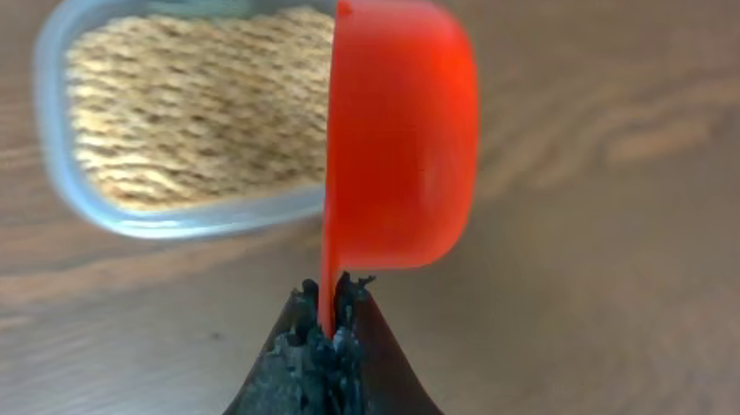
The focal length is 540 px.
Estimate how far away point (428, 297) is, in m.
0.316
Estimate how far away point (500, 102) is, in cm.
36.0
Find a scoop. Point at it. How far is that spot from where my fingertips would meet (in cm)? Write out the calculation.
Where the fingertips would meet: at (318, 346), depth: about 9.5 cm
Scoop: at (400, 165), depth: about 9.3 cm
Forward = object depth - fingertip depth = 9.3 - 9.5 = -0.2 cm
Right of the fingertips: about 1.4 cm
Down from the fingertips: about -3.2 cm
Straight-line distance = sqrt(forward^2 + right^2 + down^2) = sqrt((-0.2)^2 + 1.4^2 + (-3.2)^2) = 3.5 cm
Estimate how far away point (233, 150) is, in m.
0.260
